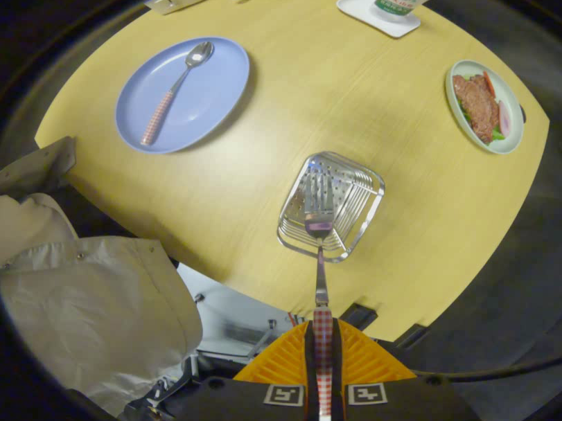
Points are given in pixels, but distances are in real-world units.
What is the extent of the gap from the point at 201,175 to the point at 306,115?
0.546 ft

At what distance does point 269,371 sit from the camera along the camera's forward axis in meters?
0.075

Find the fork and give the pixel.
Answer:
[319, 211]

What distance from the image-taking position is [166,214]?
31.8cm

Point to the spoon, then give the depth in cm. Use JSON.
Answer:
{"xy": [175, 89], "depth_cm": 25.4}

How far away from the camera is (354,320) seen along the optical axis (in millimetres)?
326

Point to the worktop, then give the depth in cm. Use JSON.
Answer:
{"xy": [321, 100], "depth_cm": 26.7}

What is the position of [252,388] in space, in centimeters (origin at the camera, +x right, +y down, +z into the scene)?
(-1.5, 7.2, 5.8)

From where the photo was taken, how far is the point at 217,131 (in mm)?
285

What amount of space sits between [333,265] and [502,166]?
0.380m

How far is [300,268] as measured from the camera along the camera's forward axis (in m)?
0.331

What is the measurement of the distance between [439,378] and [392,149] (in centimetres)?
30.5

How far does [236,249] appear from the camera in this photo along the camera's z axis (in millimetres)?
328

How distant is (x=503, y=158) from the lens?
0.254 metres

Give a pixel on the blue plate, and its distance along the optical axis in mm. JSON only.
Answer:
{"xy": [206, 104], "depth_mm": 264}

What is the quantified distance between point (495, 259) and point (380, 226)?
0.609 metres

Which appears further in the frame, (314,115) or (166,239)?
(166,239)

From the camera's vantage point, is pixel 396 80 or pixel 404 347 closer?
pixel 396 80

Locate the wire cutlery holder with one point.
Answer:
(355, 208)

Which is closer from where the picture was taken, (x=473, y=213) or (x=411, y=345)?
(x=473, y=213)

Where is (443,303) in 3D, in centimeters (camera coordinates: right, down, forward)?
(32.8, 21.8, 34.2)

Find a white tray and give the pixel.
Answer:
(373, 13)

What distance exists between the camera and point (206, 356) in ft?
2.189
